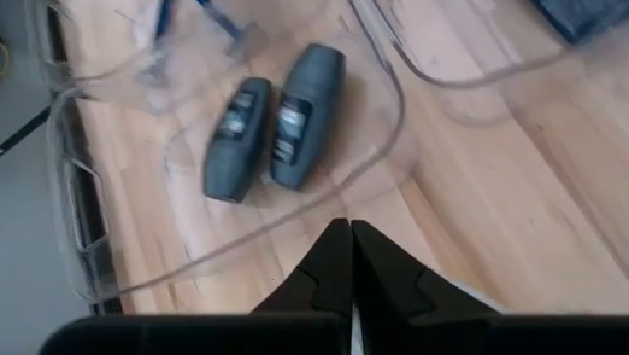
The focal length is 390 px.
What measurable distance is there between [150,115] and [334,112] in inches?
8.70

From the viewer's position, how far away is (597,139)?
0.787 ft

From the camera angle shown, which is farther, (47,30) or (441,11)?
(47,30)

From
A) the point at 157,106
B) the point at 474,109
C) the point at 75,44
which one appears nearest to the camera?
the point at 474,109

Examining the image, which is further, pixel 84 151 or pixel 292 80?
pixel 84 151

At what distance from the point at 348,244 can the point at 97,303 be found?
36.3 centimetres

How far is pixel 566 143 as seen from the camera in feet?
0.809

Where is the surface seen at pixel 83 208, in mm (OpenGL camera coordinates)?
(-240, -32, -403)

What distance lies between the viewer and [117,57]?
0.448 metres

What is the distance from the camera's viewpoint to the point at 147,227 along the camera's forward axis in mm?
379

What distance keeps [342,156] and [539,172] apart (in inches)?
5.39

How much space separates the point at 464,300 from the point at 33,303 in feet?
6.996

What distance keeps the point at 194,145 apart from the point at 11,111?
225.7 cm

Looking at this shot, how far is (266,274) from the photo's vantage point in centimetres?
31.8

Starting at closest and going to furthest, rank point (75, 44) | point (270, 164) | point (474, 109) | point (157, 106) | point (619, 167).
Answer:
point (619, 167)
point (474, 109)
point (270, 164)
point (157, 106)
point (75, 44)

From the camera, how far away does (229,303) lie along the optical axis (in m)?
0.328

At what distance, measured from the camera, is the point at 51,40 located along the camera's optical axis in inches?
19.60

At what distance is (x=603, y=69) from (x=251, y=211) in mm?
272

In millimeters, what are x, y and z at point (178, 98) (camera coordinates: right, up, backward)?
(-138, 80, -395)

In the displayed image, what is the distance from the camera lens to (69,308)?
1.603 m

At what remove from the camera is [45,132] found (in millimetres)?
1882

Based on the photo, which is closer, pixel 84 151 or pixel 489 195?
pixel 489 195

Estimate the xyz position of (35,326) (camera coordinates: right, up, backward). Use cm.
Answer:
(-120.4, -64.1, -167.3)
